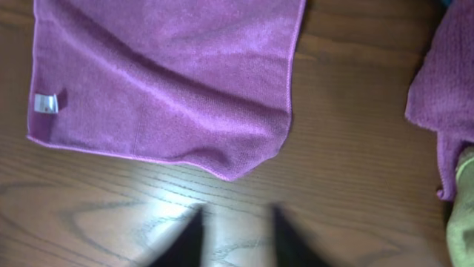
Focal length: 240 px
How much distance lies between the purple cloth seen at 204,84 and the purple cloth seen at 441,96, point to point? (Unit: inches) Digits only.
9
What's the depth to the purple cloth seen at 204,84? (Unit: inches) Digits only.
10
